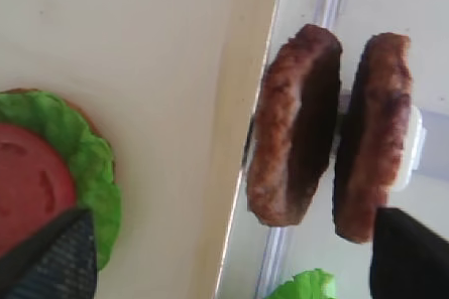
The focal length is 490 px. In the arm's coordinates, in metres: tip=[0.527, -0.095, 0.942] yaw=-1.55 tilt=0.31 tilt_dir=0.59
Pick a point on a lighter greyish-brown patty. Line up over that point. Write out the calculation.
Lighter greyish-brown patty: pixel (285, 145)
Spot straight below the gripper: (260, 183)
Error right in the image ≈ 0.009 m
Error up in the image ≈ 0.015 m
Image right, in the arm's axes = (cos(yaw), sin(yaw)) = (cos(-1.55), sin(-1.55)) = (0.021, -1.000)
Image up, in the arm's axes = (-sin(yaw), cos(yaw)) = (1.000, 0.021)
Move = error right × image right + error up × image up = 0.009 × (0.021, -1.000) + 0.015 × (1.000, 0.021) = (0.015, -0.009) m
Goal = tip + move = (0.527, -0.095) + (0.015, -0.009) = (0.542, -0.104) m
Distance to move = √(0.015² + (-0.009)²) = 0.017 m
Lined up to begin with (within 0.02 m)? 0.017 < 0.02, so yes
